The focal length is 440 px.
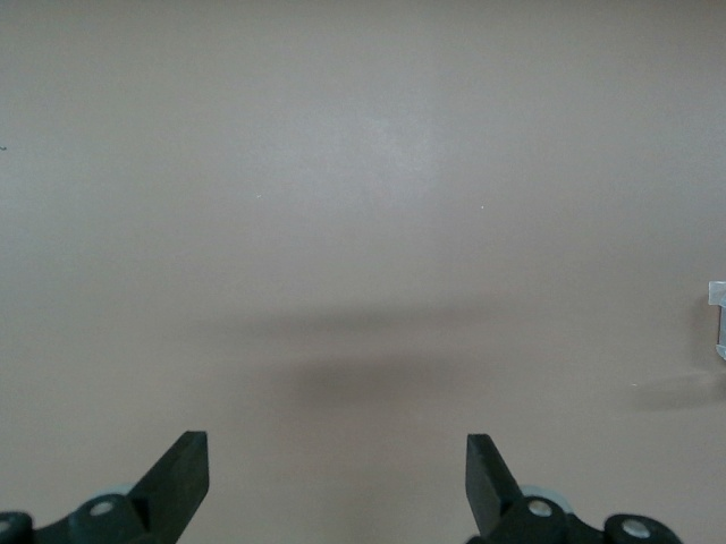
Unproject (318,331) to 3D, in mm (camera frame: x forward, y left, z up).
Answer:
(560, 61, -69)

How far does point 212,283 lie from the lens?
55.3 cm

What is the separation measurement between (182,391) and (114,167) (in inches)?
11.62

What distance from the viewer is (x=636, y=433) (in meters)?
0.576

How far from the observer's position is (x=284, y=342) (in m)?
0.562

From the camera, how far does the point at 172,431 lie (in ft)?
1.890

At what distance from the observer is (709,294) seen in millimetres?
553

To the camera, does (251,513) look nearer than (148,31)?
No

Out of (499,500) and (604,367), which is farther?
(604,367)

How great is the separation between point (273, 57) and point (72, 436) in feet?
1.817

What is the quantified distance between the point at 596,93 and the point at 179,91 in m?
0.502

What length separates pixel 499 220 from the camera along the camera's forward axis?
1.784 ft

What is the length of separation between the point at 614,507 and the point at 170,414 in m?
0.606

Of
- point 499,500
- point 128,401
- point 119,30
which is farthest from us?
point 128,401

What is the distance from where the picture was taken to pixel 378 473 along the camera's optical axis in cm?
58.3

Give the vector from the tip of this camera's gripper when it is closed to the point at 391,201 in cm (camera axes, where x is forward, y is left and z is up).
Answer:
(37.7, -4.1, 15.5)

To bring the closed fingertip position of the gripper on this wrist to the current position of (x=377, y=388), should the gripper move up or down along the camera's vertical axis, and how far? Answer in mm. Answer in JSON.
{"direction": "down", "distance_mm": 82}

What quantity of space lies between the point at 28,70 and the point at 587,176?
0.687m

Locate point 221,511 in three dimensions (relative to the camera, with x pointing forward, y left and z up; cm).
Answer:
(59.0, 19.6, -31.8)

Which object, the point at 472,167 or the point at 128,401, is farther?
the point at 128,401

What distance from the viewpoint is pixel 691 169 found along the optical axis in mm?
536

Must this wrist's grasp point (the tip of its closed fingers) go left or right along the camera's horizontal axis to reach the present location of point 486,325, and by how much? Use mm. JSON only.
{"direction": "right", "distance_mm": 162}

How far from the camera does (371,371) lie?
0.566m

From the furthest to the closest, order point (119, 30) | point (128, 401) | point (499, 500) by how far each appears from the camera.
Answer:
point (128, 401), point (119, 30), point (499, 500)

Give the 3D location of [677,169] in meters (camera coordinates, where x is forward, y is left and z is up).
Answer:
(0.536, -0.383, 0.132)

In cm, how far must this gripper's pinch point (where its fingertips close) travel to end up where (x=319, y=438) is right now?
44.2

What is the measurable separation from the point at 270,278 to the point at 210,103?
8.78 inches
